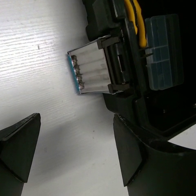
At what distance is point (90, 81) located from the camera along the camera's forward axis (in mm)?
216

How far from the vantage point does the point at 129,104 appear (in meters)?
0.166

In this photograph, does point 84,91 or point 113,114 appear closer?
point 84,91

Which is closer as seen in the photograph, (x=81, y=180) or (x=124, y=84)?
(x=124, y=84)

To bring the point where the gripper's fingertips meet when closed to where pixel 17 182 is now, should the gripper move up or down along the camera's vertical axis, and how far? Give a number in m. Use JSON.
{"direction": "down", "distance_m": 0.035}

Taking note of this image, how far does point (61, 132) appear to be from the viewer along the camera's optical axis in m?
0.244

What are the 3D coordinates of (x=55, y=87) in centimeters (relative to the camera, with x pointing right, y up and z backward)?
(-6.3, 1.6, -23.3)

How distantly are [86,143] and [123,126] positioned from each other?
6.48 inches

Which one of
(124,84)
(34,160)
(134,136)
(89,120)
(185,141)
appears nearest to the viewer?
(134,136)

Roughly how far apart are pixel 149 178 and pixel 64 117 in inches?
7.36

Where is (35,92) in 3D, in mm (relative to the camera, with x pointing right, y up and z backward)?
(-89, 8, -220)

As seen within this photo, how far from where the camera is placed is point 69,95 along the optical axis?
244 millimetres

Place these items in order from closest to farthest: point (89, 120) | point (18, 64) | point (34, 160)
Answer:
point (18, 64), point (34, 160), point (89, 120)

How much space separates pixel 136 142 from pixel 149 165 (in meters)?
0.017

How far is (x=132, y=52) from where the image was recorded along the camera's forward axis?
0.157 m

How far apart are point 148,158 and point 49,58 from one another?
19.8 centimetres

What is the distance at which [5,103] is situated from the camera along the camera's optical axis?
203mm

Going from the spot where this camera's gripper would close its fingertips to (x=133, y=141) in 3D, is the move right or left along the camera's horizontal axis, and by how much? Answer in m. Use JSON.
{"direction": "right", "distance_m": 0.040}

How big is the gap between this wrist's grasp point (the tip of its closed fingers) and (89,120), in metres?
0.118

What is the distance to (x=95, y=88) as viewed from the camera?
8.34 inches

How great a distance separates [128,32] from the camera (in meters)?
0.153

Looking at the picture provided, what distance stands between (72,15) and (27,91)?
130 mm

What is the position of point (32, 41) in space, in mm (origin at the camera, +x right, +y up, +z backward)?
(-91, 78, -212)

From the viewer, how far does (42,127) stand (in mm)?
229

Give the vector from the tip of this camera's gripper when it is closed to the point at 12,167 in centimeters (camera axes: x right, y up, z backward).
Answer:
(-2.9, -2.2, 6.0)

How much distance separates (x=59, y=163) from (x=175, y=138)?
259 mm

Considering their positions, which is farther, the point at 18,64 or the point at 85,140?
the point at 85,140
